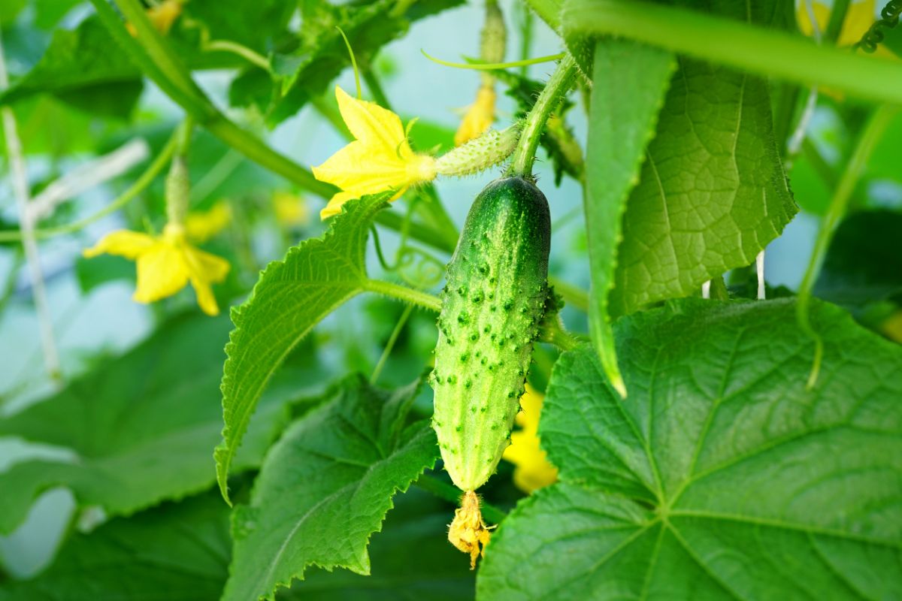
the cucumber seen at 488,325, width
(in metres) Number only.
0.028
how long is the cucumber seen at 488,325
(in metres) Number only.
0.088
what depth is the cucumber seen at 488,325 at
(in metres) Number only.
0.353
